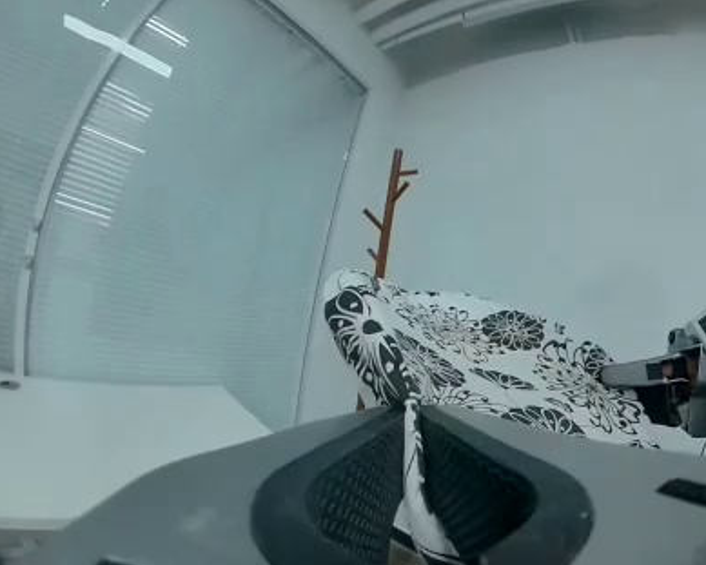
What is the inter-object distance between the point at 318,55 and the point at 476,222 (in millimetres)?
1139

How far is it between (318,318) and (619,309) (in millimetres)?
1301

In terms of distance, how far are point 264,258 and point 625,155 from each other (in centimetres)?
155.9

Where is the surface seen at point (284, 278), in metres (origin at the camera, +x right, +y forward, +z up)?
(-0.324, 1.292, 0.016)

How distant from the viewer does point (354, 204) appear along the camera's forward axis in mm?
1446

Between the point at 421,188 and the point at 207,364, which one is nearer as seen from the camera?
the point at 207,364

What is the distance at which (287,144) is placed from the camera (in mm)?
1167

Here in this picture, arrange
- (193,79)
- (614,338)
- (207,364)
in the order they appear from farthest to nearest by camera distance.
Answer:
1. (207,364)
2. (193,79)
3. (614,338)

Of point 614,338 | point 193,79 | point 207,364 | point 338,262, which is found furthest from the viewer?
point 338,262

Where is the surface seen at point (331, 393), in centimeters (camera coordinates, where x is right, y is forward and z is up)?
(-11.6, 130.4, -53.9)

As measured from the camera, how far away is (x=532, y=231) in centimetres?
94.6

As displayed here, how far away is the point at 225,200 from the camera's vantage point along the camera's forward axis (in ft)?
3.390

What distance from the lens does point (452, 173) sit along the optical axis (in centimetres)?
128.5

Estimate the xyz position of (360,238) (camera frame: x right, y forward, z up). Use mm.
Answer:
(36, 1451, 232)

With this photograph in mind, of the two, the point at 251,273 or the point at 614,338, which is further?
the point at 251,273

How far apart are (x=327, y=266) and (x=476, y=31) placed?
1.781 m

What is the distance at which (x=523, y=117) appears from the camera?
102.4cm

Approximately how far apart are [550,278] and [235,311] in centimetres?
129.5

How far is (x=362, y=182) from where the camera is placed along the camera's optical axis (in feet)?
4.769

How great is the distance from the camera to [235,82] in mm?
945

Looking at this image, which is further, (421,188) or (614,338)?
(421,188)

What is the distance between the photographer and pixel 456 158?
1.279 metres

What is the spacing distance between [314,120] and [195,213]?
70.2 cm
